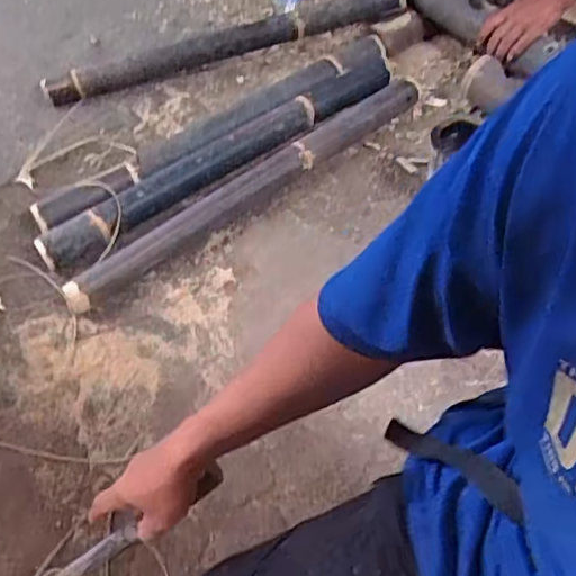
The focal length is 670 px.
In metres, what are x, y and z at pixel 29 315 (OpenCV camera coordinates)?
(-0.418, 0.045, 1.085)

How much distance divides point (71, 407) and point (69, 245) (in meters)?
0.29

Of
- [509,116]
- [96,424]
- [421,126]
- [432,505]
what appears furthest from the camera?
[421,126]

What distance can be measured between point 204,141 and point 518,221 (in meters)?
0.98

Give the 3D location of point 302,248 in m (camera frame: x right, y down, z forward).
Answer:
(0.024, -0.069, 1.150)

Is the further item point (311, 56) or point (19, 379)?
point (311, 56)

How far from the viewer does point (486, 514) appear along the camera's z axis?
503mm

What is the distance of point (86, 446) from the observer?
0.96 metres

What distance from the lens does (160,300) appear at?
108.9 centimetres

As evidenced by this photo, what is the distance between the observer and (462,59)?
1.41 m

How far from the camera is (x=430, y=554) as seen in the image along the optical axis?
531 millimetres

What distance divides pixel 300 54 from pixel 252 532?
997mm

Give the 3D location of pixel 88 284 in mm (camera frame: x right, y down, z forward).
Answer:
(-314, -6, 1051)

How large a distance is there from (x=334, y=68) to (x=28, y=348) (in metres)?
0.79

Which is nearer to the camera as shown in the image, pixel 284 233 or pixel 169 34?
pixel 284 233

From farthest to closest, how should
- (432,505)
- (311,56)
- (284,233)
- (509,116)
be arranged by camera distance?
(311,56)
(284,233)
(432,505)
(509,116)

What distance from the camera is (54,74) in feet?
5.21

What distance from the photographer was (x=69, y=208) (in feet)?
3.85

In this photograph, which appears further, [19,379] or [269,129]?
[269,129]

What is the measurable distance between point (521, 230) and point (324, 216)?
88.5cm

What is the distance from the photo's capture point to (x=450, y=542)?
20.44 inches

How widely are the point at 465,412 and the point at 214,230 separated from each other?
0.66 m

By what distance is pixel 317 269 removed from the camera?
112.3cm
